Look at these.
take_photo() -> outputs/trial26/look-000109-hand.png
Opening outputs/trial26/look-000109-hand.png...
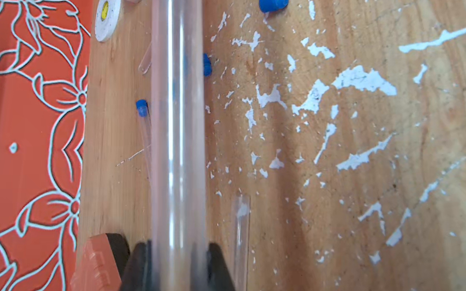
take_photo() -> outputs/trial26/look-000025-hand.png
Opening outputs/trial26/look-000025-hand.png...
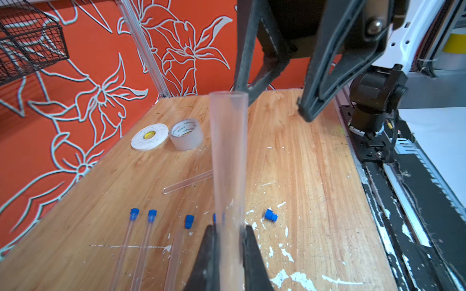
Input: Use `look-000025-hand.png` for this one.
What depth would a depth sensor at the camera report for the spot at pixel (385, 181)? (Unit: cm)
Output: 32.0 centimeters
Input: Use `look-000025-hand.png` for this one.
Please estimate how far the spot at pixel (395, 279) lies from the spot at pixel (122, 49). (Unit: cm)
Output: 92.1 centimeters
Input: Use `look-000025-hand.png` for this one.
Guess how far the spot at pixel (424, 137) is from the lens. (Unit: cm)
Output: 36.6 centimeters
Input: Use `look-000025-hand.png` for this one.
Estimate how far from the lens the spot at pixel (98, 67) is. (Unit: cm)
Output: 55.9 centimeters
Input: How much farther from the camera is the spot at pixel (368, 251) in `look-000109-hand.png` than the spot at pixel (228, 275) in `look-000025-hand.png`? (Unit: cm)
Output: 11.9 centimeters
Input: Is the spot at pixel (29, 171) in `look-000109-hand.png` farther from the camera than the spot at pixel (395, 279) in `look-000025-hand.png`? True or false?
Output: true
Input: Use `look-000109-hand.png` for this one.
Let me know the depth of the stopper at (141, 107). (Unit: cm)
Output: 39.7 centimeters
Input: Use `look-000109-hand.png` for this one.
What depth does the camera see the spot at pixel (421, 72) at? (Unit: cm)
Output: 17.5 centimeters
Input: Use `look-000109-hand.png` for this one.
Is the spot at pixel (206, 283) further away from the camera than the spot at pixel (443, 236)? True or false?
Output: false
